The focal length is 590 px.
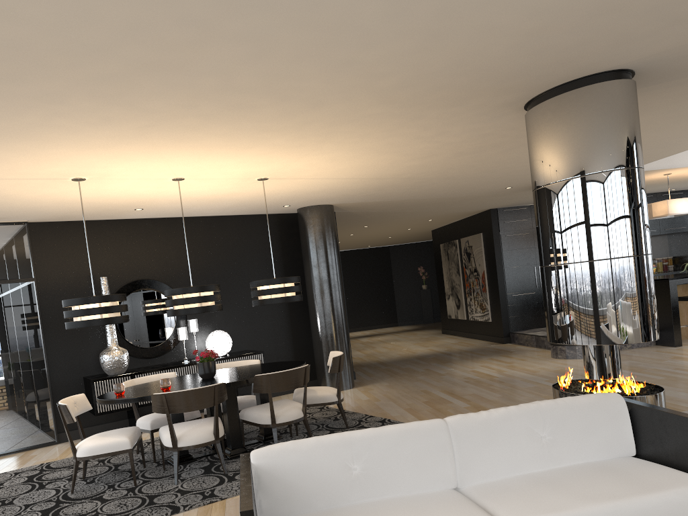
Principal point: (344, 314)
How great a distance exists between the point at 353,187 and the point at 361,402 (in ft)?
9.01

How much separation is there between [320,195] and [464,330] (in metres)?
7.35

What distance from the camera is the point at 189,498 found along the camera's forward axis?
15.1 feet

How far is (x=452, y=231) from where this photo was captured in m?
14.1

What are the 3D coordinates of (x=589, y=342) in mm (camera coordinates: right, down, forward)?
(1741, 195, 4205)

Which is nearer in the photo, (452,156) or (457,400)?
(452,156)

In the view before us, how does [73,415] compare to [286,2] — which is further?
[73,415]

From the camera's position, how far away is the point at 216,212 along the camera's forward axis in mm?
8203

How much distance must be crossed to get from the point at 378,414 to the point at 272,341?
8.54ft

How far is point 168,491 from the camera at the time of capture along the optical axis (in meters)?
4.84

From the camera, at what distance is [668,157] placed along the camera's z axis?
29.7 ft

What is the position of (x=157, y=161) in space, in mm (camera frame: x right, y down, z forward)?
(-1570, -1290, 4993)

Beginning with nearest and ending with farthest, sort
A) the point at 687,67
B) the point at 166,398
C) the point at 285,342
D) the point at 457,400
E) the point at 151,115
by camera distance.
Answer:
1. the point at 151,115
2. the point at 687,67
3. the point at 166,398
4. the point at 457,400
5. the point at 285,342

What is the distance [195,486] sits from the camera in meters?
4.90

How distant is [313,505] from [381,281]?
57.1 feet

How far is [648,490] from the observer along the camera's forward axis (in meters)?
2.48

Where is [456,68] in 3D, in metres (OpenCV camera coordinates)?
(0.68, -1.49, 3.59)

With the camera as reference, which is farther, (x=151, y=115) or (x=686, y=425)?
(x=151, y=115)

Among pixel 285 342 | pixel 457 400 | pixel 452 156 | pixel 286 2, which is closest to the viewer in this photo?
pixel 286 2

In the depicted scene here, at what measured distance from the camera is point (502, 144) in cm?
589

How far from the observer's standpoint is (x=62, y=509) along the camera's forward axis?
4.69 metres

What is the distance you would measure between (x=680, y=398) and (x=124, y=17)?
5.93 m

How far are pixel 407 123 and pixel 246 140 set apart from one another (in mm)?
1274
